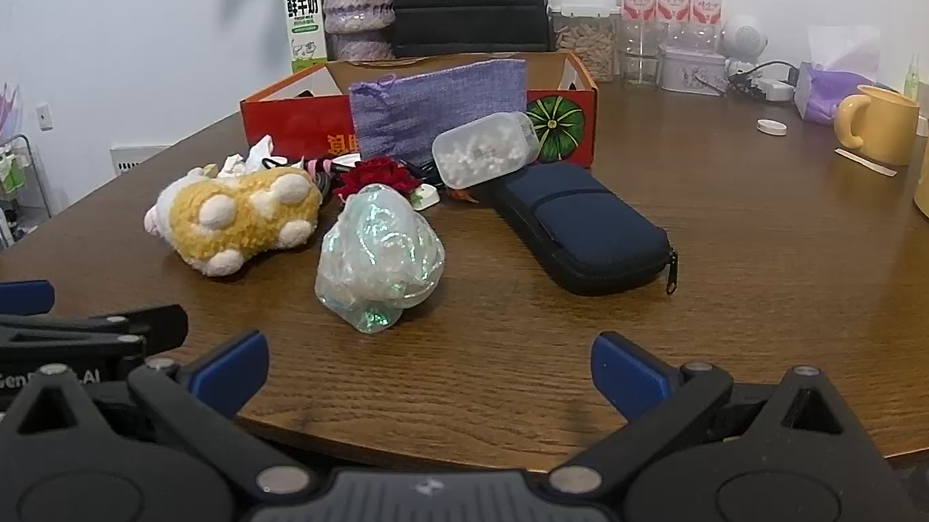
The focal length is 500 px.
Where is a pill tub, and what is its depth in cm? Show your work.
Location: (484, 150)
Edge pixels: (475, 120), (496, 178)
Size in the image = √((496 − 475)² + (178 − 120)²) = 62 px
True size ≈ 4.2 cm
Distance from the camera = focal length × true size / size in the image = 500 × 4.2 / 62 = 33.9 cm
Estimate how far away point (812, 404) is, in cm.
6.8
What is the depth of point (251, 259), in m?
0.32
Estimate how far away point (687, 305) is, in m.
0.24
